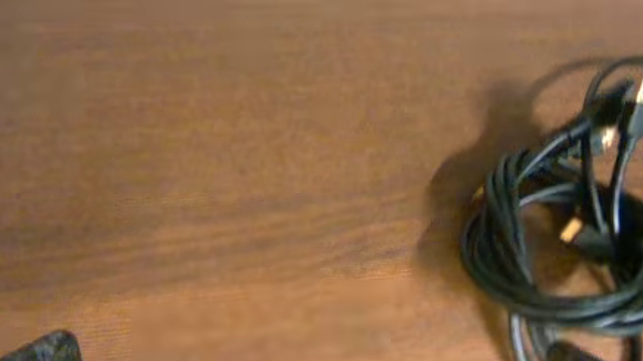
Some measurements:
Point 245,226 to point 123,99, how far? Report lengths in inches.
4 inches
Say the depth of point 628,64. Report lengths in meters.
0.34 meters
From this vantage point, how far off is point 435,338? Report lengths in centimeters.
25 centimeters
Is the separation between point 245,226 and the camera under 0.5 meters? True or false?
True
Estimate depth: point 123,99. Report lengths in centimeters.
30 centimeters
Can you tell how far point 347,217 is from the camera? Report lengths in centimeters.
28 centimeters
